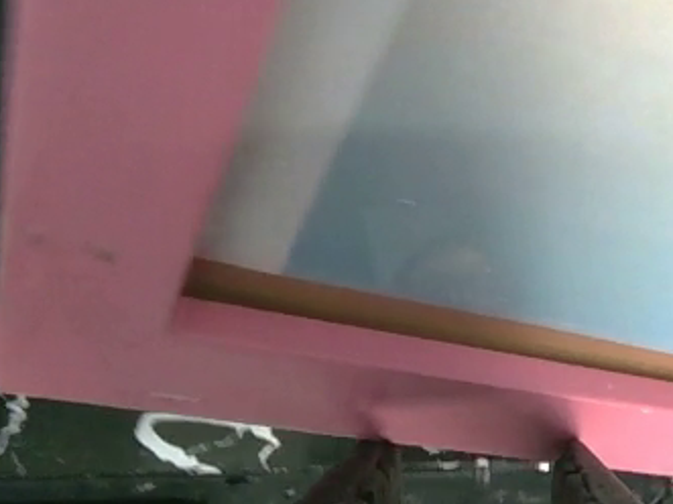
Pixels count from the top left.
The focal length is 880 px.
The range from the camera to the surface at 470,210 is 12cm.
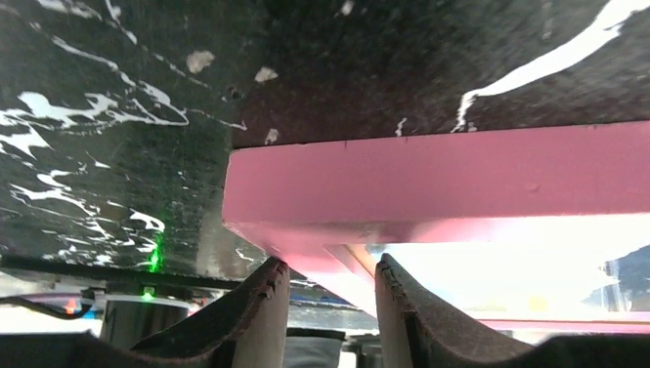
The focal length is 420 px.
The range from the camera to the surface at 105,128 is 10cm.
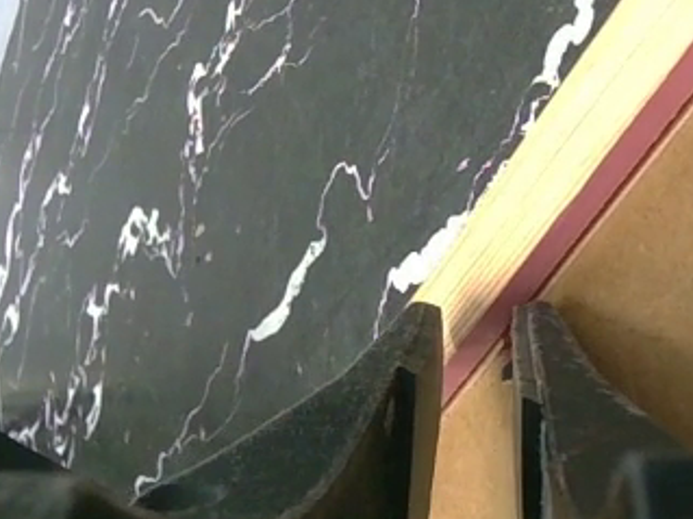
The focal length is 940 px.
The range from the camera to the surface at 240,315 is 28cm.
